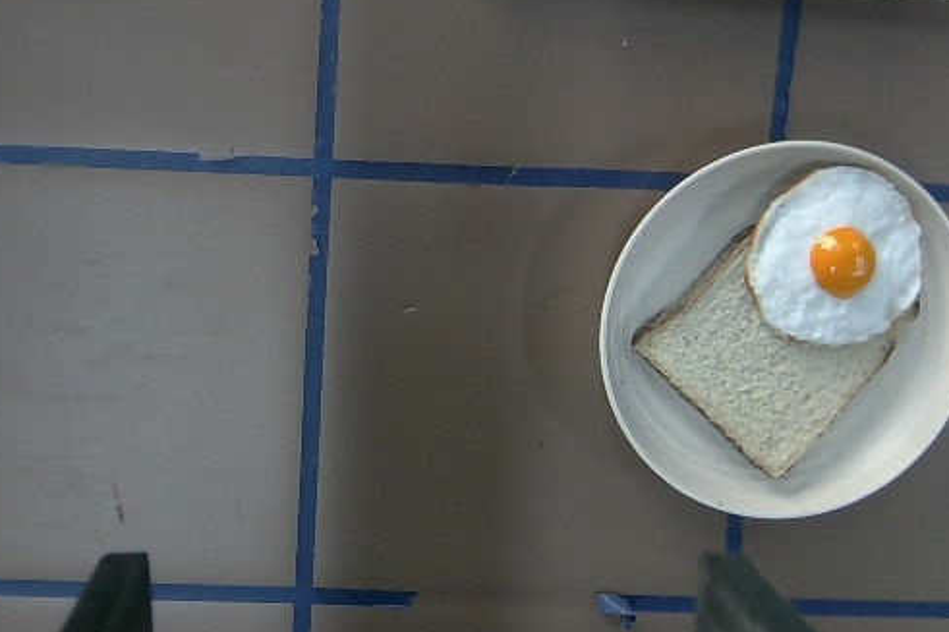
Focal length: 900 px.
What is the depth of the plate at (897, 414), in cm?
48.4
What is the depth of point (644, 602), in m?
0.513
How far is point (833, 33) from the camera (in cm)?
47.5
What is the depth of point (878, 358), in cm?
47.8
